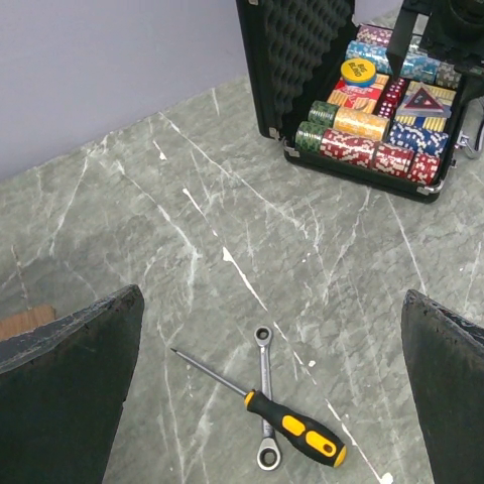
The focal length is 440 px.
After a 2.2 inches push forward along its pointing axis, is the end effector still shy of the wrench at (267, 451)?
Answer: no
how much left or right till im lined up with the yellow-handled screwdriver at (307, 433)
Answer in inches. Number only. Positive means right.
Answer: 0.8
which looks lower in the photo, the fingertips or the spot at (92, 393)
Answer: the spot at (92, 393)
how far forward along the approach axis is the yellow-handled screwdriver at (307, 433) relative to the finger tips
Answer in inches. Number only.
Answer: 1.3
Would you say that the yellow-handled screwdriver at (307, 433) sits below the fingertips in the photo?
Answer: yes
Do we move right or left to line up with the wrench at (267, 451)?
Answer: left
